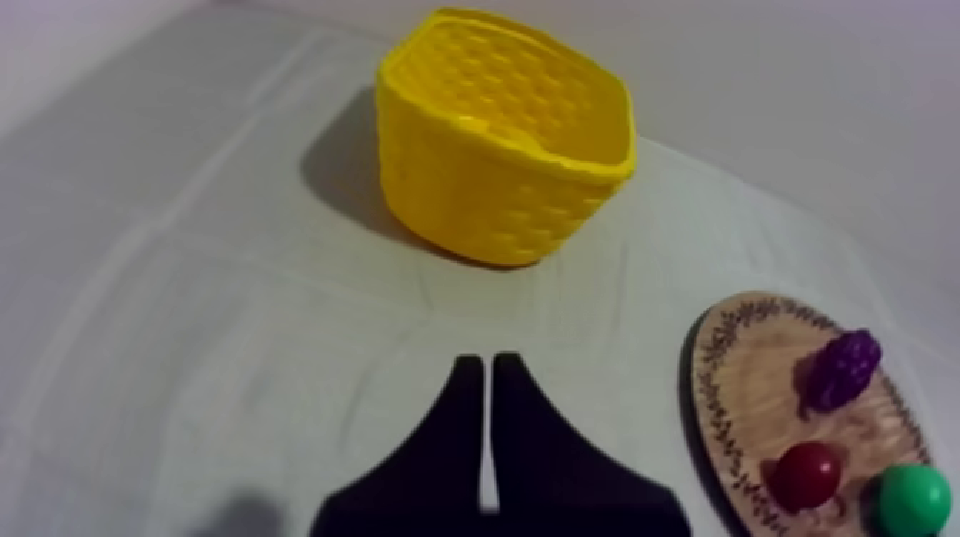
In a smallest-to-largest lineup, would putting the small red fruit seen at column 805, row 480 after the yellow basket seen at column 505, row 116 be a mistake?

yes

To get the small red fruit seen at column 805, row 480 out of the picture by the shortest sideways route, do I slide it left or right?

right

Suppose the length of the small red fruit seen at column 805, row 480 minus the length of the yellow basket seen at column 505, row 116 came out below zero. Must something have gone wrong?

no

